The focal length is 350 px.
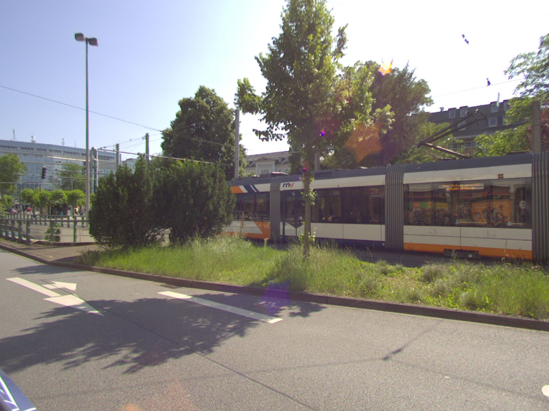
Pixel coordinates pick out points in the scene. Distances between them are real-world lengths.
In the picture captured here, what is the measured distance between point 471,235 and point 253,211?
1176 centimetres

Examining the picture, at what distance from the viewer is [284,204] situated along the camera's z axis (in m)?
16.6

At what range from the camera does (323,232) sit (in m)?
15.0

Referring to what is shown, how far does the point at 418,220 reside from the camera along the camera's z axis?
46.8ft

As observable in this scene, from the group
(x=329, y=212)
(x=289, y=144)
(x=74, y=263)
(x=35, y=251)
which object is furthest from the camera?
(x=289, y=144)

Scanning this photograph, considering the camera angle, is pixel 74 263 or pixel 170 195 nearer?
pixel 74 263

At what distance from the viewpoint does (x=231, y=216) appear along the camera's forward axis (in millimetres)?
12959

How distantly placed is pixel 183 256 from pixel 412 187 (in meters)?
8.37

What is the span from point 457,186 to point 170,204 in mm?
9433

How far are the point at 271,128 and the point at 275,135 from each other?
1.08ft

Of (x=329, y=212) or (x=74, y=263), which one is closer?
(x=74, y=263)

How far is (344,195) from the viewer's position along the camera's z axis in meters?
14.2

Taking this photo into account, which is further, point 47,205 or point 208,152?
point 47,205

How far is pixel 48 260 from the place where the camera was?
10918mm

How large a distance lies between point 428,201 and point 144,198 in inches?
415

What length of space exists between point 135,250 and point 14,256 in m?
5.87

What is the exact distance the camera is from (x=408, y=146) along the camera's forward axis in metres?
22.6

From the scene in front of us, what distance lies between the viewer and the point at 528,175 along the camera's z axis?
1002 centimetres

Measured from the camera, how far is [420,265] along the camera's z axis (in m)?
9.81

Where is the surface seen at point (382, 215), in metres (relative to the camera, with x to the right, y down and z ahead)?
(4.05, 0.36, 13.13)

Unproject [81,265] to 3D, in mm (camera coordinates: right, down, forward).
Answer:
(-5336, 1617, 9803)

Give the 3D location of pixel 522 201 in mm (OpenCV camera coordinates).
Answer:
(7220, -120, 10167)

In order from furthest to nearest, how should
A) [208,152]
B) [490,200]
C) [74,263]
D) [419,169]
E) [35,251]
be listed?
[208,152] > [35,251] > [419,169] > [490,200] > [74,263]
